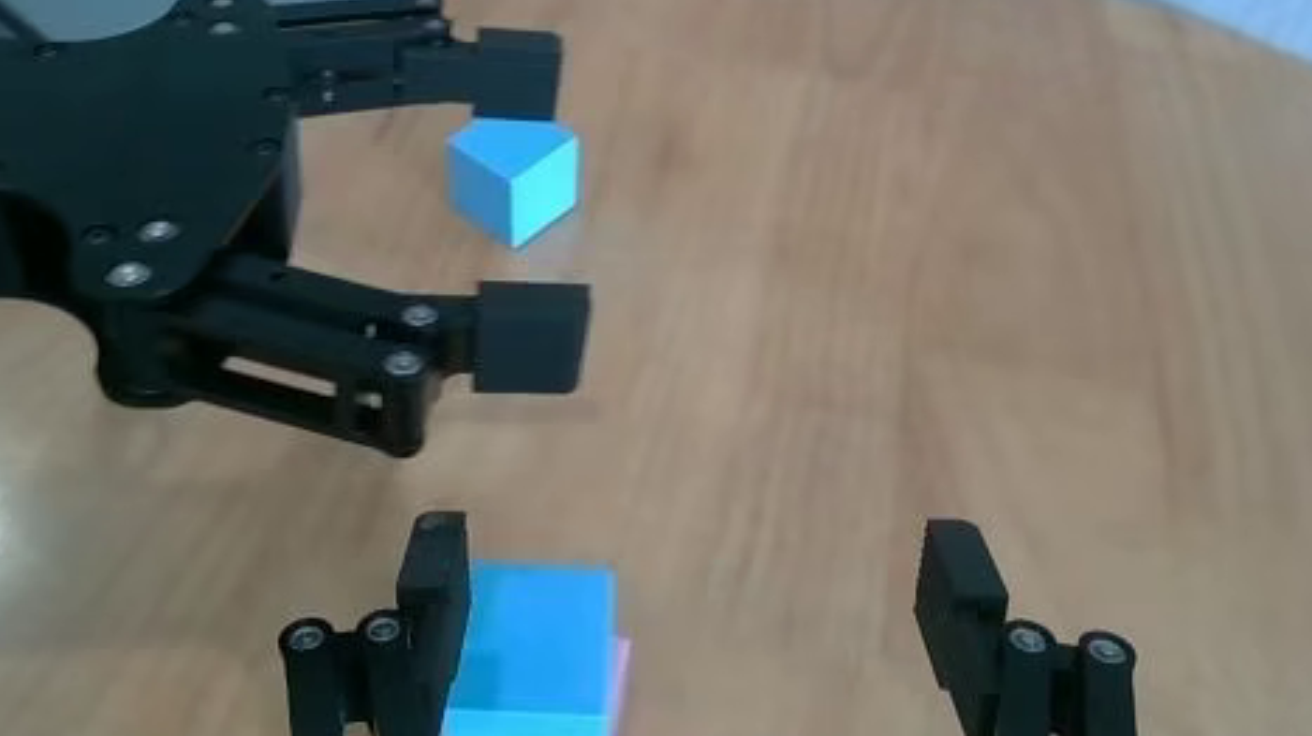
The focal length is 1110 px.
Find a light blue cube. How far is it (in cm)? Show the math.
Position in the image: (515, 172)
Edge pixels: (450, 182), (577, 182)
Apparent size = 577 - 450 = 127 px
Physical size ≈ 4.1 cm
Depth = focal length · physical size / apparent size = 1110 · 4.1 / 127 = 35.8 cm
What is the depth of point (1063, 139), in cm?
42.2
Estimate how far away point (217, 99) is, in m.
0.194
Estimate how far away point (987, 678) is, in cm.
13.8
